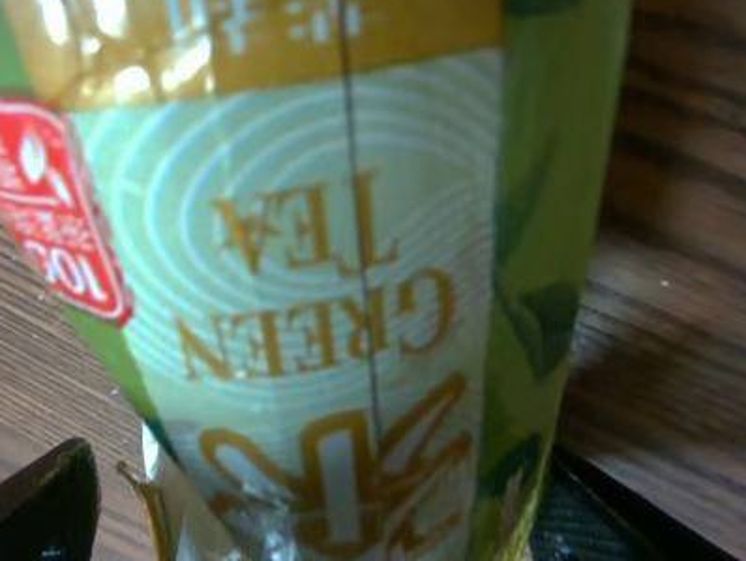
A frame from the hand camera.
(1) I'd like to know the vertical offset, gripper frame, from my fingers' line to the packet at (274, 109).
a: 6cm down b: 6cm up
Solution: b
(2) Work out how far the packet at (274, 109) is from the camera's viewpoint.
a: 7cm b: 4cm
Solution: b
